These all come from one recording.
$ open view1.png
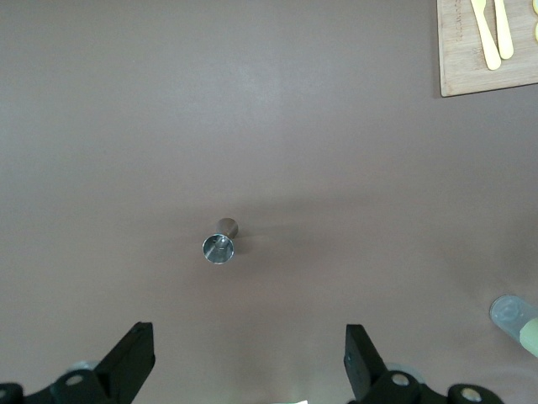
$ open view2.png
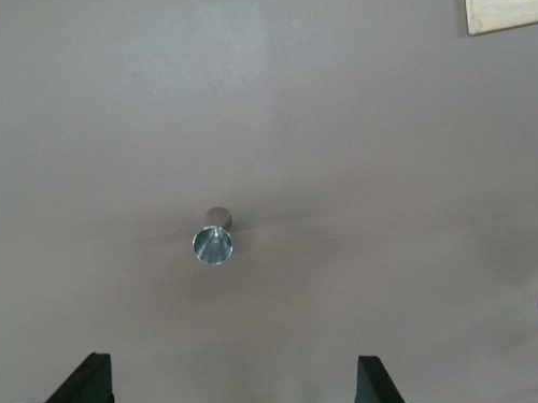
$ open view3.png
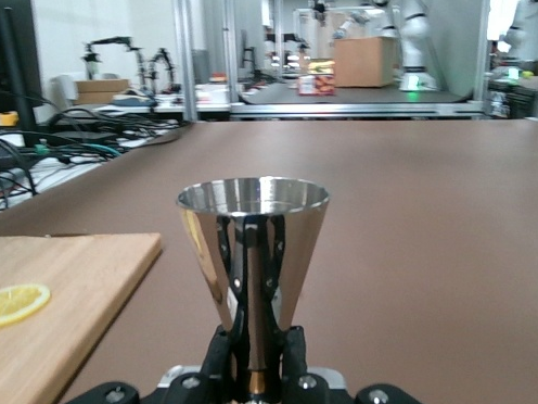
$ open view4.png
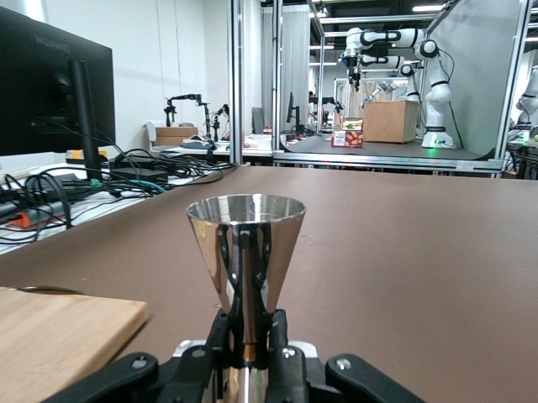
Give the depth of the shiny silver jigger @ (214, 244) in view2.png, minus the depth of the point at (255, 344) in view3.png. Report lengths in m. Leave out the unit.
0.378

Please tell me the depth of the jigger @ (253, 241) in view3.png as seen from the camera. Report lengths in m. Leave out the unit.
0.111

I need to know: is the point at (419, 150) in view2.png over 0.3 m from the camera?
Yes.

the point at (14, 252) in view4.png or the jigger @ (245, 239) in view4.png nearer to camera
jigger @ (245, 239) in view4.png

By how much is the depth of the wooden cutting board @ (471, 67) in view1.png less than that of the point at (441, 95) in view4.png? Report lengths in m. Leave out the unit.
1.617

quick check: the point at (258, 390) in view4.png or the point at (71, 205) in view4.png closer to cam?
point at (258, 390) in view4.png

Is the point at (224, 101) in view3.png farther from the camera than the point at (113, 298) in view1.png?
Yes.

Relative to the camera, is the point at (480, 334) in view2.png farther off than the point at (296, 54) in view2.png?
Yes.

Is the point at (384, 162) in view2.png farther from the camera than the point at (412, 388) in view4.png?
Yes.

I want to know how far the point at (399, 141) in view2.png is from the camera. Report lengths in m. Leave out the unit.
0.604

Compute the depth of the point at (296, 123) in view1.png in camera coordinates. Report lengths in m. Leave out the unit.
0.572

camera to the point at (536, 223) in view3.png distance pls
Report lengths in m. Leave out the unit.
0.517

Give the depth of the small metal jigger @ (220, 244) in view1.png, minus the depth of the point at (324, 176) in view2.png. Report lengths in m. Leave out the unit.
-0.101

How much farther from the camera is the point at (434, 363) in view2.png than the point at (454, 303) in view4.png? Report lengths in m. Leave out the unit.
0.342

